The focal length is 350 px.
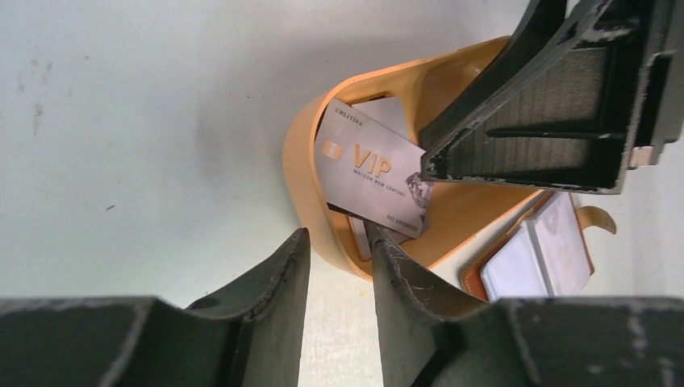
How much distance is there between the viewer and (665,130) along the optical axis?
0.134 m

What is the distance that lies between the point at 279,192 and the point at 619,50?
6.08 inches

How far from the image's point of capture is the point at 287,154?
0.165 meters

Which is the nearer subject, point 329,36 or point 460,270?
point 329,36

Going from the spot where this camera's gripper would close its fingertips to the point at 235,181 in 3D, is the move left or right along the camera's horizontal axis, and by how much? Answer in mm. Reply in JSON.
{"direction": "left", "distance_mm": 52}

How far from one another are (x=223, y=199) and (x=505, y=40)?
19.1 cm

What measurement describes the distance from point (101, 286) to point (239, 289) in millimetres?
97

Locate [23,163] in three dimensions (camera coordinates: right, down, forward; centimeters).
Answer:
(-12.1, -1.2, 13.0)

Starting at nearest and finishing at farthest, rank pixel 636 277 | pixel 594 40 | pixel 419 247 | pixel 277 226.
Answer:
pixel 594 40 → pixel 277 226 → pixel 419 247 → pixel 636 277

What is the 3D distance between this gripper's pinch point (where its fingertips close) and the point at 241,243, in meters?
0.054

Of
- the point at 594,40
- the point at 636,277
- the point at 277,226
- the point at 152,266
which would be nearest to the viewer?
the point at 594,40

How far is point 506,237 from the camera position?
26.7 centimetres

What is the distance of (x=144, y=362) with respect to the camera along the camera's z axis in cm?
3.1

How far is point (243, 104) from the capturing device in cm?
17.2

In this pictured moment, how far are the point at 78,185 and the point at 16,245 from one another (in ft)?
0.097

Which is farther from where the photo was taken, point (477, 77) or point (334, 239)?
point (477, 77)

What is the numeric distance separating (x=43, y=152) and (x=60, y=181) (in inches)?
0.48

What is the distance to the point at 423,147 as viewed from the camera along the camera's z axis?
0.218 metres

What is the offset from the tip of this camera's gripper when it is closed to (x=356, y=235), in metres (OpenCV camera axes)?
(0.008, 0.005, 0.044)

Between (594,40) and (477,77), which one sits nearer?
(594,40)

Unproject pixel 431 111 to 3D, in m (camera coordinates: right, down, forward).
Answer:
(0.058, -0.055, 0.227)

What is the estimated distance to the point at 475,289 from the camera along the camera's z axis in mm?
246

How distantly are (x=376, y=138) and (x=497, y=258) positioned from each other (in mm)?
135

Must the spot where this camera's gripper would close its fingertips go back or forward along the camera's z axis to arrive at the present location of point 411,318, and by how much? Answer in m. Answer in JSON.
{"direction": "back", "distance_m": 0.089}

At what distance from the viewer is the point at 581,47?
0.128 metres

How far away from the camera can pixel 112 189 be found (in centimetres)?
14.4

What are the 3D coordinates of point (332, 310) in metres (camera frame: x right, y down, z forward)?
(-0.006, 0.065, 0.196)
